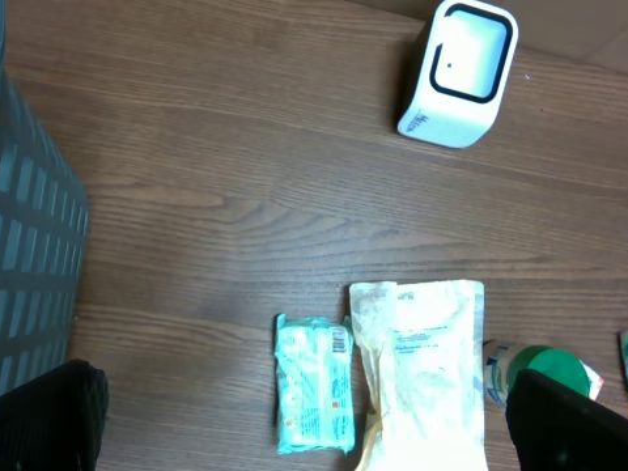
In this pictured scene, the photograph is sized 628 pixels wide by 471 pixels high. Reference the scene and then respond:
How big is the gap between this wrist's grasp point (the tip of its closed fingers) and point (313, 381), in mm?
317

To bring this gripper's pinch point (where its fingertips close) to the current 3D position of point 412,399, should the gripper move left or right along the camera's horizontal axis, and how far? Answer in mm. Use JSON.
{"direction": "right", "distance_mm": 95}

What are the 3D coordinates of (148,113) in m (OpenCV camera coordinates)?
(-0.168, -0.124, 0.427)

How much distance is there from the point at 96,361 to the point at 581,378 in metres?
0.44

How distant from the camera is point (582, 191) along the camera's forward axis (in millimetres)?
512

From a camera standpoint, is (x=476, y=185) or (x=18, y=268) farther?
(x=476, y=185)

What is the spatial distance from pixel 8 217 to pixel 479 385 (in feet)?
1.35

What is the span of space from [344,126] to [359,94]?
0.138ft

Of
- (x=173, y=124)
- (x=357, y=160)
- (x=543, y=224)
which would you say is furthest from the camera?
(x=543, y=224)

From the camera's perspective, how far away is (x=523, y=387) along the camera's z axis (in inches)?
3.58

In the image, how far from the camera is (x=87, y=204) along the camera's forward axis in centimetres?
40.2

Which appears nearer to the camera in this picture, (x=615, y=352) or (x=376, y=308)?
(x=376, y=308)

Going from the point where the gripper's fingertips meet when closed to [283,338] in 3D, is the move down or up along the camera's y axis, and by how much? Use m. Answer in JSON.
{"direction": "down", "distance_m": 0.063}

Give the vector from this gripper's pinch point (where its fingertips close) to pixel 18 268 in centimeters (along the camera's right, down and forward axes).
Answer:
(-15.9, -1.6, 13.2)

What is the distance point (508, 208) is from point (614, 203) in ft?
0.47

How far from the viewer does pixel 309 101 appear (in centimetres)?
46.3

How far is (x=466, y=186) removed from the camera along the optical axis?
0.48 metres

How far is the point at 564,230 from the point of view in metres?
0.50

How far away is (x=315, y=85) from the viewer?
46.7 cm

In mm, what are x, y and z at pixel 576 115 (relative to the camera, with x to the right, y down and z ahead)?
(323, -148, 527)

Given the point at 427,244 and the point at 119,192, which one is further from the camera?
the point at 427,244

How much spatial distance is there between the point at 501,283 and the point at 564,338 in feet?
0.32

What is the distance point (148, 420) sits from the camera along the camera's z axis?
385 mm

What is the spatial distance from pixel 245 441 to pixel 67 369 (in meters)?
0.36

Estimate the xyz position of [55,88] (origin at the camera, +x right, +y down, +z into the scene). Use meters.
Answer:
(-0.257, -0.146, 0.413)

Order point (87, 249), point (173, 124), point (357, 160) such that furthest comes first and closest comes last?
point (357, 160), point (173, 124), point (87, 249)

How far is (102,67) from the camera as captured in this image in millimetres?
425
